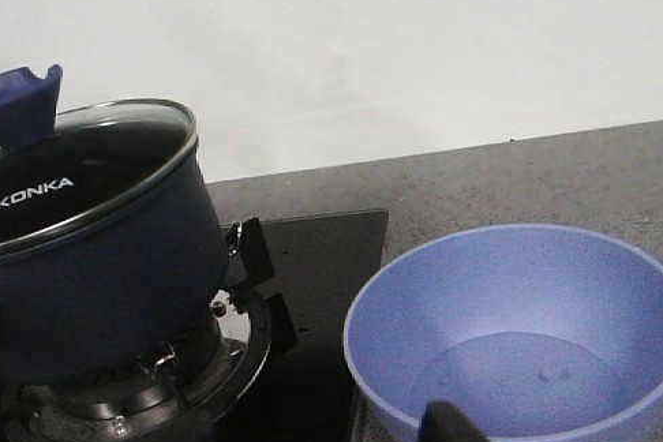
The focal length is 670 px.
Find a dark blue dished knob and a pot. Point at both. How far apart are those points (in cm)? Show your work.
Dark blue dished knob: at (10, 108), depth ~ 34.1 cm
Pot: at (62, 246), depth ~ 30.0 cm
Offset across the image ~ 8.3 cm
Depth offset = 34.1 - 30.0 = 4.1 cm
Distance = sqrt(offset across the image**2 + depth offset**2) = sqrt(8.3**2 + 4.1**2) = 9.3 cm
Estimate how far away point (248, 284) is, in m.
0.465
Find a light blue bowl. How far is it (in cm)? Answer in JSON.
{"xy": [553, 330], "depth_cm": 36.4}
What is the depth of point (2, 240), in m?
0.299
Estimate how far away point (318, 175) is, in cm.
62.7
